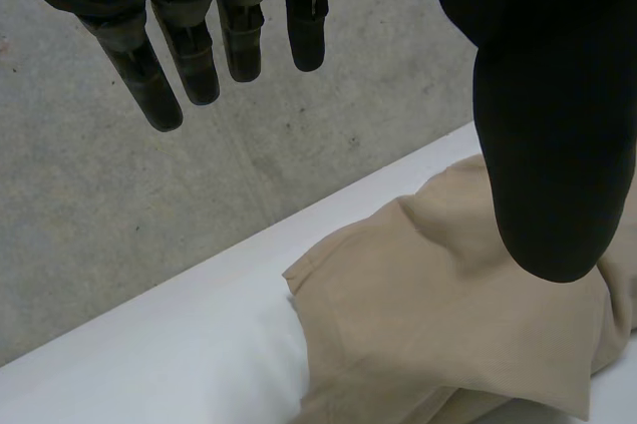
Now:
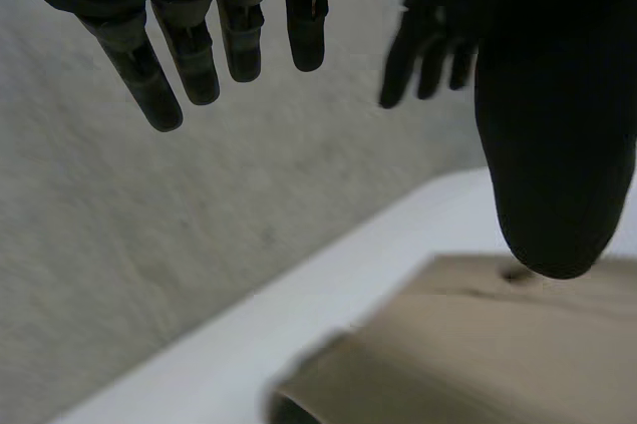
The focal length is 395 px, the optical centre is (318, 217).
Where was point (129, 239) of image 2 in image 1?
[245, 134]
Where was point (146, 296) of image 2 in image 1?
[257, 182]
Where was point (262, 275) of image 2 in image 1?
[347, 174]
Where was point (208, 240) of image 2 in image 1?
[305, 140]
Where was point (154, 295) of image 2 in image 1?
[262, 182]
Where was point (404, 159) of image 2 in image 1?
hidden
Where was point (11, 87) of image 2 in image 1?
out of view
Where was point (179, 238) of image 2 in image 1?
[282, 136]
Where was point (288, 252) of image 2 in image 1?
[370, 156]
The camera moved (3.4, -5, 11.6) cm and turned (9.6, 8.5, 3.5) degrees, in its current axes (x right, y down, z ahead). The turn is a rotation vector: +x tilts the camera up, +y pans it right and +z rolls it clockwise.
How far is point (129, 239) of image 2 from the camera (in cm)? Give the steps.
In image 1: (245, 134)
Lens distortion: small
Corrected for the turn = (245, 134) rotated by (-9.6, -8.5, -3.5) degrees = (181, 206)
Shift in x = 181 - 129 = 52 px
Pixels from centre = 181 - 318 = -137 px
Depth = (focal length · move right - pixels from centre · move ahead) / shift = (395 · 3.4 - (-137) · 11.6) / 52 = (1343 - (-1589.2)) / 52 = 2932.2 / 52 = 56.4 cm
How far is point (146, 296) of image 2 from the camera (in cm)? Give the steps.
In image 1: (257, 182)
Lens distortion: small
Corrected for the turn = (257, 182) rotated by (-9.6, -8.5, -3.5) degrees = (195, 254)
Shift in x = 195 - 146 = 49 px
Pixels from centre = 195 - 318 = -123 px
Depth = (focal length · move right - pixels from centre · move ahead) / shift = (395 · 3.4 - (-123) · 11.6) / 49 = (1343 - (-1426.8)) / 49 = 2769.8 / 49 = 56.5 cm
